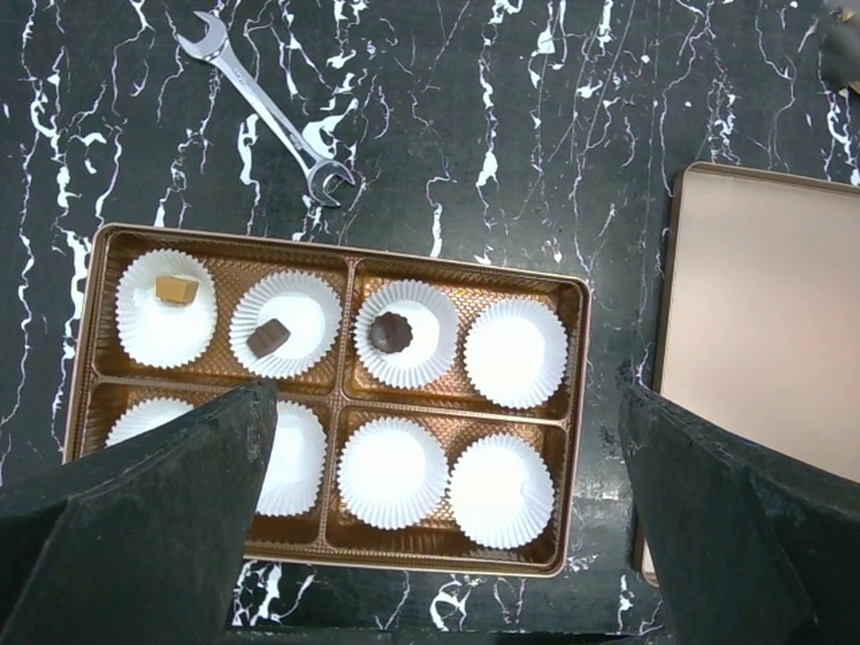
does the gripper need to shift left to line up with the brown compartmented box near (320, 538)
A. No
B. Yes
B
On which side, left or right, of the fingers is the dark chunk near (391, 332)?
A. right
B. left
B
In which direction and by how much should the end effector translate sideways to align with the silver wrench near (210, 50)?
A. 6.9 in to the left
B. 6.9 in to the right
A
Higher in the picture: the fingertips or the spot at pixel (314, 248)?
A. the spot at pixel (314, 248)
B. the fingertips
A
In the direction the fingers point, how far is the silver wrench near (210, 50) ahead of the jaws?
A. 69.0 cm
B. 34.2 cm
B
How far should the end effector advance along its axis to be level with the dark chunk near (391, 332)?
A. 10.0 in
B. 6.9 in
B
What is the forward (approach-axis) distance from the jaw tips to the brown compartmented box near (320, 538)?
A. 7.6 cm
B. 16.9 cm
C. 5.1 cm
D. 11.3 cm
C
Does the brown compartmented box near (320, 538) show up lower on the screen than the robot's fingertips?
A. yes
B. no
A
